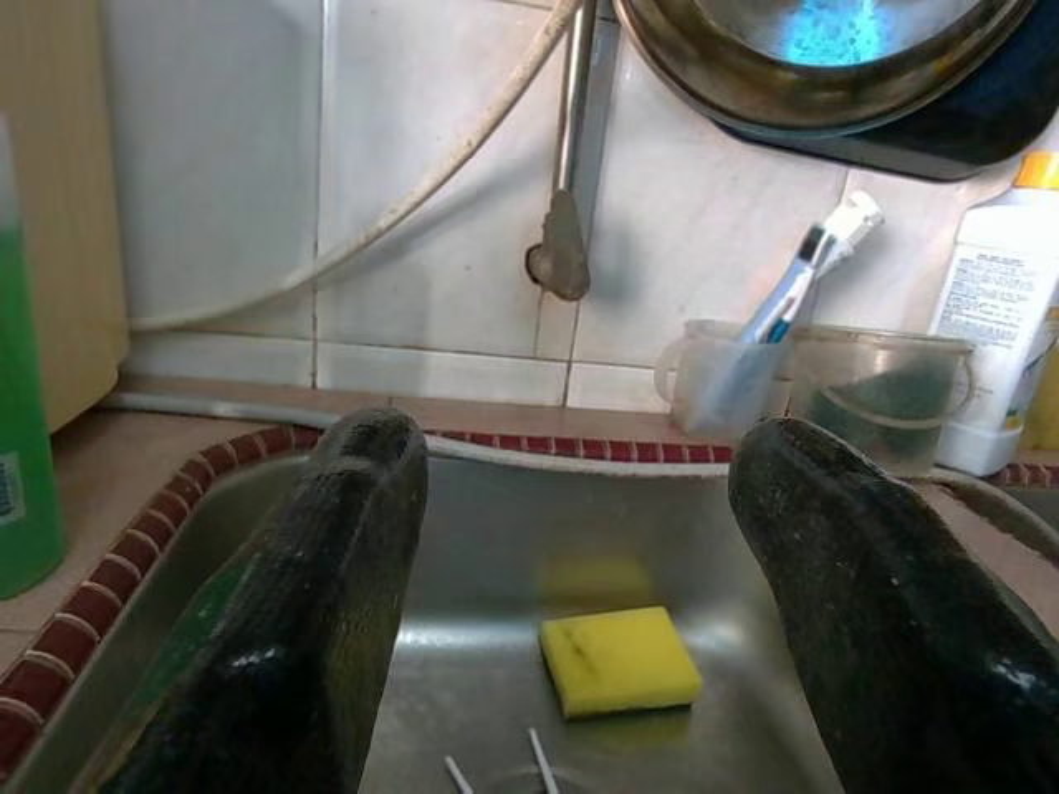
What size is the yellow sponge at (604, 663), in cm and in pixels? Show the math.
Real size ≈ 9.7 cm
Opposite edges: (551, 670), (688, 653)
Apparent size = √((688 − 551)² + (670 − 653)²) = 138 px
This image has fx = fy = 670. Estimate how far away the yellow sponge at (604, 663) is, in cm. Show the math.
Distance from the camera = focal length × real size / apparent size = 670 × 9.7 / 138 = 47.1 cm
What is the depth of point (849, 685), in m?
0.072
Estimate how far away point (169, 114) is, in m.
0.420
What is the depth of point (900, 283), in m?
0.537
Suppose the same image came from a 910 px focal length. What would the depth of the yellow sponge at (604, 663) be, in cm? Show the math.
Distance from the camera = focal length × real size / apparent size = 910 × 9.7 / 138 = 64.0 cm
